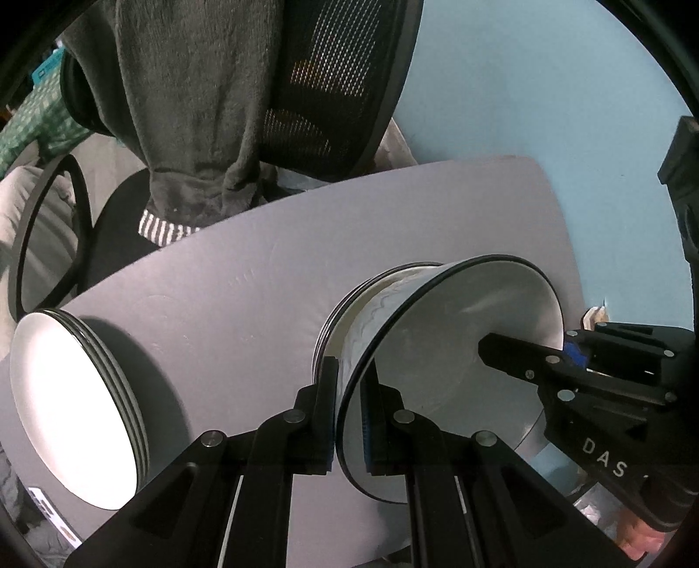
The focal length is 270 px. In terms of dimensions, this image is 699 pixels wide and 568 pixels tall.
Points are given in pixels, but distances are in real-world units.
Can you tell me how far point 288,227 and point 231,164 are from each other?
0.642 feet

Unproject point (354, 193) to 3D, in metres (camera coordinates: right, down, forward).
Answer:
(0.005, -0.074, 0.190)

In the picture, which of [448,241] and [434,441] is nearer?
[434,441]

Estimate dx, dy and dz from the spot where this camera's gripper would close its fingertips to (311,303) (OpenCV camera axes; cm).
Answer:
(-2.4, -2.8, 4.9)

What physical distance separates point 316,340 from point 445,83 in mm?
440

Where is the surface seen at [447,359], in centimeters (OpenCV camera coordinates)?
(5.4, 3.6, 13.6)

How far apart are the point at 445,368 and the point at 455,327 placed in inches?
0.97

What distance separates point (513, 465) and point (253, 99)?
1.008 ft

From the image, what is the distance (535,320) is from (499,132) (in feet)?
1.058

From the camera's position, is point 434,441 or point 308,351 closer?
point 434,441

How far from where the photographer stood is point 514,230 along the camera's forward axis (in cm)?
23.1

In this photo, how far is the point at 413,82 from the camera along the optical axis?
38.2 cm

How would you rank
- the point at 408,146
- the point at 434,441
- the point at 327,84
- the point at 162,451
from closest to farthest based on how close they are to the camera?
the point at 434,441 → the point at 162,451 → the point at 327,84 → the point at 408,146

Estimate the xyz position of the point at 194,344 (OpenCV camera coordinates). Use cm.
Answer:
(-10.5, 3.5, 15.9)

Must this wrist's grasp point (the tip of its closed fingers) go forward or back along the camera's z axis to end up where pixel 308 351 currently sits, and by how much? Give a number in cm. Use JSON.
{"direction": "forward", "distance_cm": 4.8}

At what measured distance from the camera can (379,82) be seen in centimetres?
14.7

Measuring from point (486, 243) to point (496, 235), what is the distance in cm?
1.8

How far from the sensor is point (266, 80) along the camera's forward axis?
17.8 centimetres

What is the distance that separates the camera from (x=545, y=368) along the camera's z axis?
0.089 m

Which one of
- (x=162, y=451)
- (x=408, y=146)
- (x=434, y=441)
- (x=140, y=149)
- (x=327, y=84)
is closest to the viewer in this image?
(x=434, y=441)

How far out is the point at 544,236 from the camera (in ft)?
0.805

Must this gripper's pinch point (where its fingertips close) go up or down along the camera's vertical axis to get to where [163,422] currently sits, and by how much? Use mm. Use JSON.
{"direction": "down", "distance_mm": 62}

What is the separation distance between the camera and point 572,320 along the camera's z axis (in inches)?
10.07

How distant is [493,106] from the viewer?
10.51 inches

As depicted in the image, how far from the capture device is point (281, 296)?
0.575 ft

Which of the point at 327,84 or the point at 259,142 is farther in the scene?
the point at 259,142

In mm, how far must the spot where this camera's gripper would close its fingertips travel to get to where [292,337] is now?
59
